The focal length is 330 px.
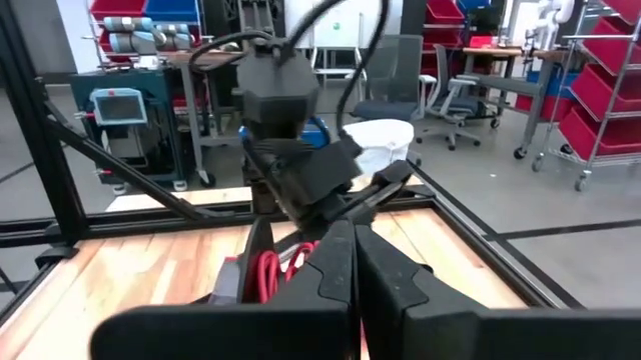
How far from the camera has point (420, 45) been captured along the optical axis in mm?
2786

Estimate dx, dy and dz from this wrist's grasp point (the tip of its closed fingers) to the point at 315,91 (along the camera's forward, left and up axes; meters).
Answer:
(0.152, 0.015, 0.091)

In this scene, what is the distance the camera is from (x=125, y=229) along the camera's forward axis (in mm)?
621

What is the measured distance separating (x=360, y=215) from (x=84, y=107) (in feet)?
8.05

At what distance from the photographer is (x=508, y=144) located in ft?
11.78

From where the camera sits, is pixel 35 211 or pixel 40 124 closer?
pixel 40 124

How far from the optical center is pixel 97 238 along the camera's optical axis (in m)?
0.61

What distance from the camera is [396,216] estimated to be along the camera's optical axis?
0.69 m

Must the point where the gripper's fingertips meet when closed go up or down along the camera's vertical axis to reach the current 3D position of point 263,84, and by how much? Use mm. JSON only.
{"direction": "up", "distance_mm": 94}

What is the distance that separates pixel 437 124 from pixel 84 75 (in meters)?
3.45

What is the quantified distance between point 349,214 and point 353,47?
15.541ft

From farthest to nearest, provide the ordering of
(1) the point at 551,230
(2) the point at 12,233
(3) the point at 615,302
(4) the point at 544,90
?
(4) the point at 544,90
(1) the point at 551,230
(3) the point at 615,302
(2) the point at 12,233

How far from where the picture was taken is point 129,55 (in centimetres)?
215.2

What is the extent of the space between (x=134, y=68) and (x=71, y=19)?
2618 mm

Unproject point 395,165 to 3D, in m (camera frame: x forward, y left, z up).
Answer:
(0.314, -0.071, 0.016)

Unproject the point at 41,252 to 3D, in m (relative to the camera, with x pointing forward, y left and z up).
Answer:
(0.606, 0.530, -0.134)

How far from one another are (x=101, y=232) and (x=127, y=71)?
1870mm

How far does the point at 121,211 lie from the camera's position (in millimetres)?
670

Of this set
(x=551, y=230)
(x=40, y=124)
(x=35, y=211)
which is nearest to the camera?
(x=40, y=124)

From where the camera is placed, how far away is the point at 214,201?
0.74 m

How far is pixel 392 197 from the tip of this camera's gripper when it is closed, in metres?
0.23

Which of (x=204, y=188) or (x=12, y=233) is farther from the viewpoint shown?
(x=204, y=188)

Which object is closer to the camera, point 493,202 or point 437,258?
point 437,258

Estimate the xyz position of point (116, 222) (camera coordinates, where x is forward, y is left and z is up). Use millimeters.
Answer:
(647, 413, -82)

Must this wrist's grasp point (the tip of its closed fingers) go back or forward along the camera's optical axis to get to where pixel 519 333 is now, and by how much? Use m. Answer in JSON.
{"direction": "back", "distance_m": 0.073}

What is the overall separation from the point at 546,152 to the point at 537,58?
2.825 ft

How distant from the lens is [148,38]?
6.941ft
